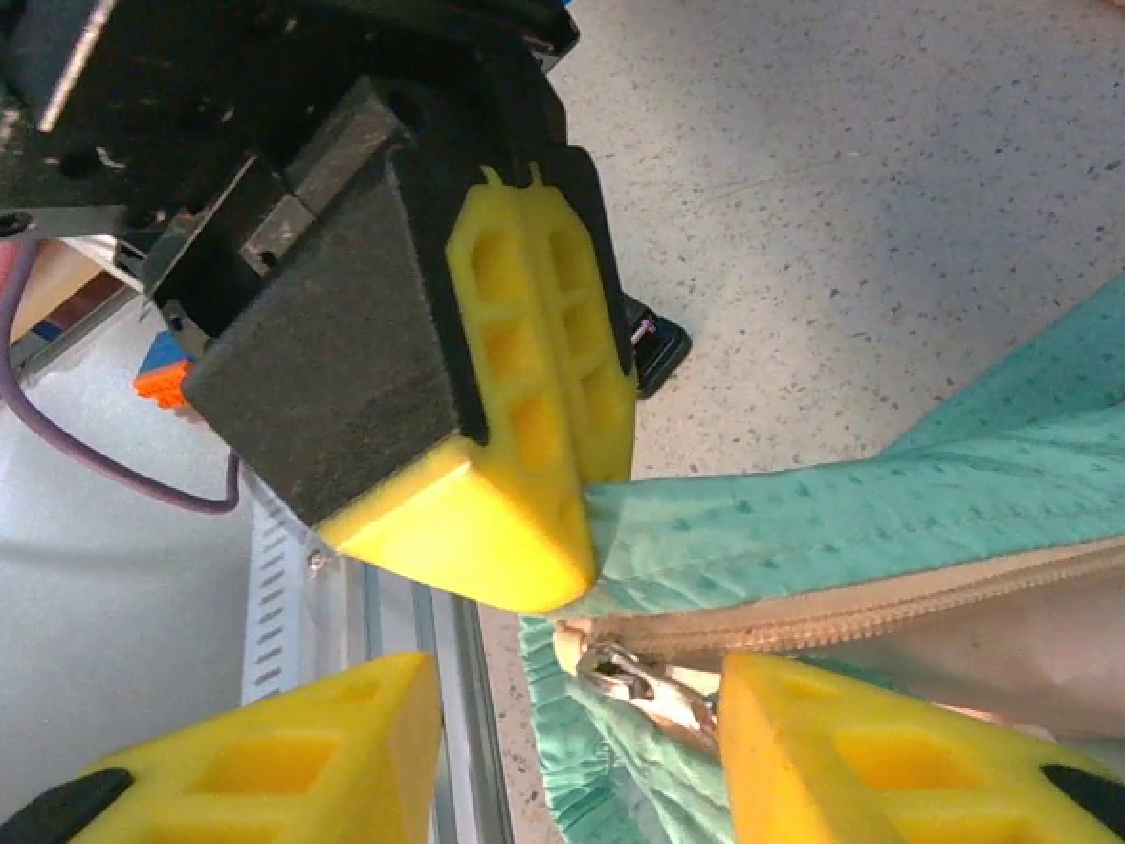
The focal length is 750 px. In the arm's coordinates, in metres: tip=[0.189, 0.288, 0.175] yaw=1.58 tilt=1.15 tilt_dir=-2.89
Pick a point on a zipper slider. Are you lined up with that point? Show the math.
Zipper slider: pixel (613, 670)
Where the gripper would land if lowered vertically: (673, 738)
Error right in the image ≈ -0.007 m
Error up in the image ≈ 0.010 m
Image right, in the arm's axes = (cos(yaw), sin(yaw)) = (cos(1.58), sin(1.58)) = (-0.009, 1.000)
Image up, in the arm's axes = (-sin(yaw), cos(yaw)) = (-1.000, -0.009)
Move = error right × image right + error up × image up = -0.007 × (-0.009, 1.000) + 0.010 × (-1.000, -0.009) = (-0.010, -0.007) m
New position = tip + move = (0.189, 0.288) + (-0.010, -0.007) = (0.179, 0.281) m
Distance to move = √((-0.010)² + (-0.007)²) = 0.012 m
Lined up (within 0.02 m)? 0.012 < 0.02, so yes
